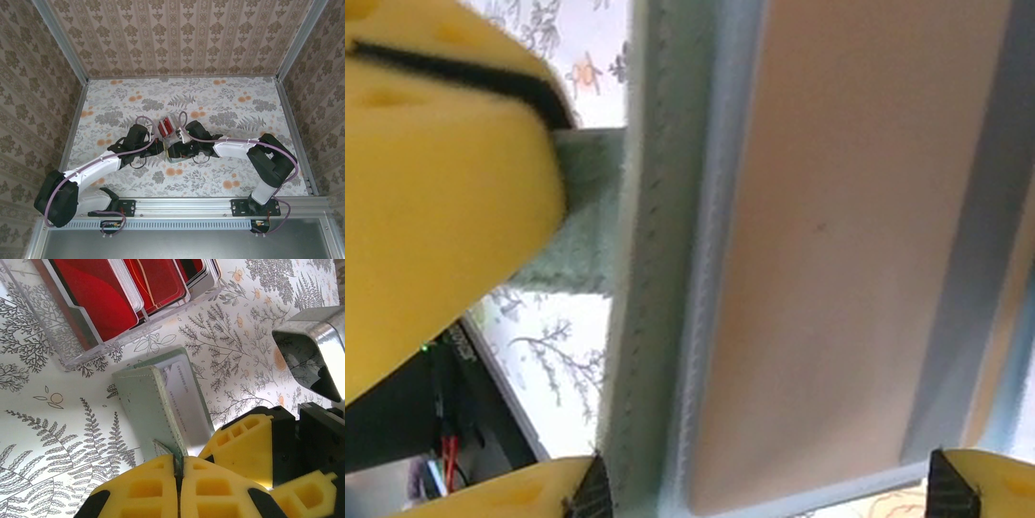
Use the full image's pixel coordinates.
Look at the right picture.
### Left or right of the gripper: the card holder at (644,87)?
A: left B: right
A

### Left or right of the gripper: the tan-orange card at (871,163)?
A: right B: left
A

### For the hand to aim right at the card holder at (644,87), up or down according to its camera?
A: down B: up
B

